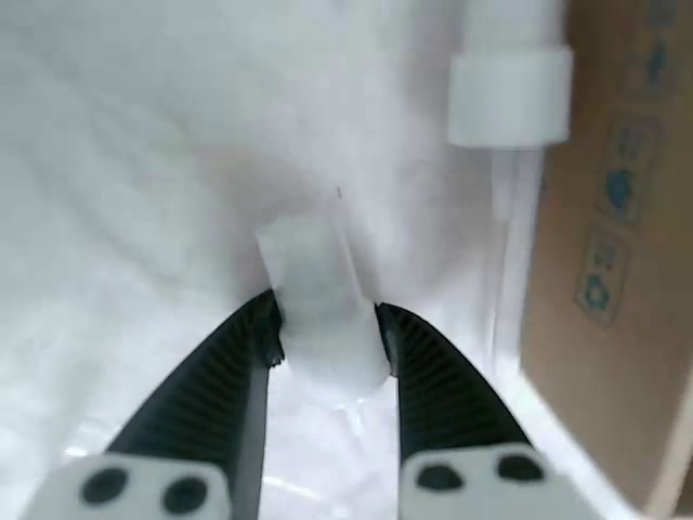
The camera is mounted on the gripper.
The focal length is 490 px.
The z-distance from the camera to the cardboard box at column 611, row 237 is 9.9cm.
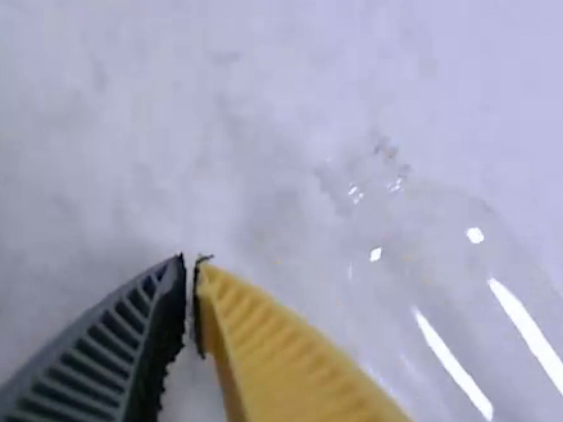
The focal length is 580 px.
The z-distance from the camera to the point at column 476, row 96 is 19.8cm.
